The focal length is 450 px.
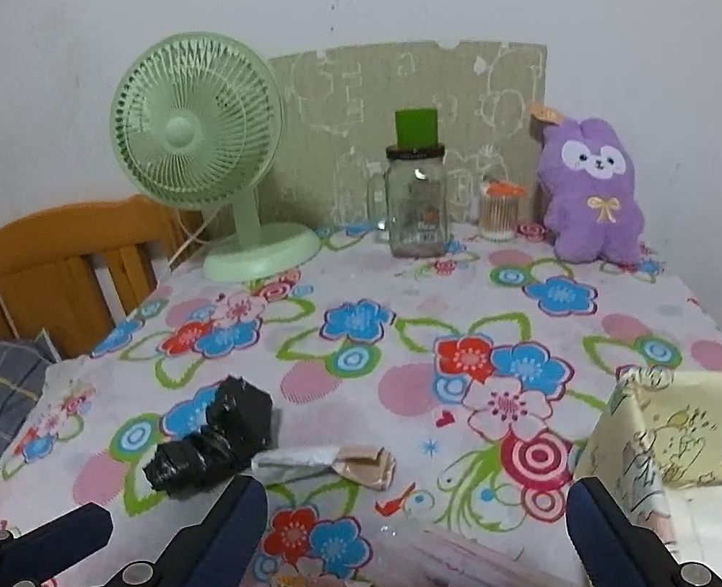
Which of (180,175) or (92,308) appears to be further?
(92,308)

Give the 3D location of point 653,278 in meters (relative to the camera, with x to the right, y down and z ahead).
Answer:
(0.353, -0.031, 0.462)

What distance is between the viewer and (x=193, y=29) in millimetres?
582

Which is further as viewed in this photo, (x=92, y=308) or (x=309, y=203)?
(x=92, y=308)

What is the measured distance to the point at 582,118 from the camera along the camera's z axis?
0.559 metres

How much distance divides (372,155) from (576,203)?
0.302 meters

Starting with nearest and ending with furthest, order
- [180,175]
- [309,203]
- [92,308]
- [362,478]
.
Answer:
[362,478] → [180,175] → [309,203] → [92,308]

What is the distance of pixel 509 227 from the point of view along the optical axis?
1.927ft

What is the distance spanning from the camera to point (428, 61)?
22.45 inches

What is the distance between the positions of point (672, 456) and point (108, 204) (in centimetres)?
86.3

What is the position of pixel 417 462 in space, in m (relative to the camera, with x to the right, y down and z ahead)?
(0.036, 0.110, 0.273)

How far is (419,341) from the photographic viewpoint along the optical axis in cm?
39.4

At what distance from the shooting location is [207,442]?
276 millimetres

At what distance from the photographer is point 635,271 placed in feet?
1.572

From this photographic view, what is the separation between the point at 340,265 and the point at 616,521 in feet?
1.658

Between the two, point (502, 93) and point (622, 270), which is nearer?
point (622, 270)

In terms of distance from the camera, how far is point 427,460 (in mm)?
274

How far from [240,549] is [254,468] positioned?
0.599 feet

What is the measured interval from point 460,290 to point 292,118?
380mm

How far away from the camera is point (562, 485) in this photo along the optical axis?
0.774 ft

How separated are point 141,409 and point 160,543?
15.3 cm

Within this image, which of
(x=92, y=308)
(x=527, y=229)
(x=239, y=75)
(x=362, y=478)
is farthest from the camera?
(x=92, y=308)

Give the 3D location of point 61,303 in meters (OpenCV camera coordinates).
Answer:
(-0.675, -0.007, 0.838)
